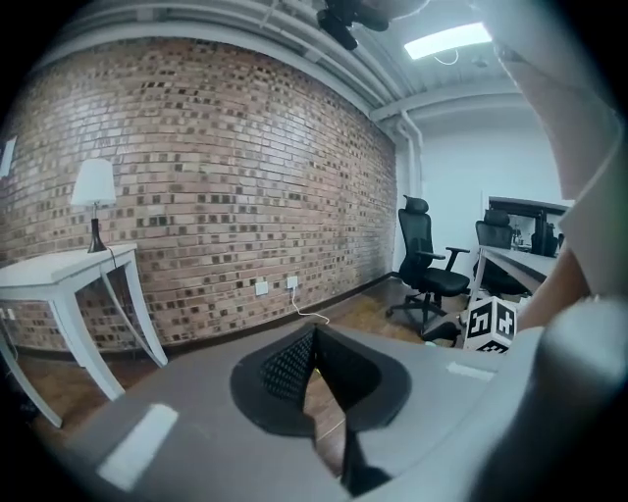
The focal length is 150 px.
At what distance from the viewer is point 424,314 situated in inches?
41.97

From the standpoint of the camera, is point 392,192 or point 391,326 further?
point 392,192

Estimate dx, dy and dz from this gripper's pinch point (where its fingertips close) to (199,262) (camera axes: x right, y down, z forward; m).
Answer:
(-0.683, 0.019, 0.637)

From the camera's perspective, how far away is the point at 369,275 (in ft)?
6.377

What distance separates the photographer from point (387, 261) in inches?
89.12

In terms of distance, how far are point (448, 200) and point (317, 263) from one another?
2.062m

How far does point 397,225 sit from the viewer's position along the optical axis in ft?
7.619

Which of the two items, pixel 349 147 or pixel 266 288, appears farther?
pixel 349 147

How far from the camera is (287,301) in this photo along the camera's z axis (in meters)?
1.174

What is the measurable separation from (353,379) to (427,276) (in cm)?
137.0

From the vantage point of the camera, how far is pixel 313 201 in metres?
1.204

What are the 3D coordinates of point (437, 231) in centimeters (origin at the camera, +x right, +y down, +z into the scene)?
(179.1, -26.6, 178.9)

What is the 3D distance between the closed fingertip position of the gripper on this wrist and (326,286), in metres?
1.366

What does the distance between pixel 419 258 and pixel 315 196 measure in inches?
41.58

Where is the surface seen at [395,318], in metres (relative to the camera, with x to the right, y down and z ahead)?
(0.783, 0.654, 1.242)

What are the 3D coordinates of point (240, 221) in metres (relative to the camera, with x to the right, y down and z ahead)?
(-0.464, -0.184, 0.874)

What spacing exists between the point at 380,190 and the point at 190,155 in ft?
6.794

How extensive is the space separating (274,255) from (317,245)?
40.9 centimetres

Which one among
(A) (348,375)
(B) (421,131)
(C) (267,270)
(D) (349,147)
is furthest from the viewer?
(B) (421,131)

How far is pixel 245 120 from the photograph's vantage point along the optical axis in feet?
2.473

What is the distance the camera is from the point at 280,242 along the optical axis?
1070mm

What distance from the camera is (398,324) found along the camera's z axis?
1.148 m

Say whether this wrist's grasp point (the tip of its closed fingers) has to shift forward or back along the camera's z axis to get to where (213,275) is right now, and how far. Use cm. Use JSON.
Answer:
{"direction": "forward", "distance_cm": 69.6}

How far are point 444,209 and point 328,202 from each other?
1.775 m

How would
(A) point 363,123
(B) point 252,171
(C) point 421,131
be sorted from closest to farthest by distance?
(B) point 252,171
(A) point 363,123
(C) point 421,131

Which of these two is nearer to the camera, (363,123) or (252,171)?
(252,171)

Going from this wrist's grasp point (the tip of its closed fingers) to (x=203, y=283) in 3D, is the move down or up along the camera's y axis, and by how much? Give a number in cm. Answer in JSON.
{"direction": "down", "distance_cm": 15.3}
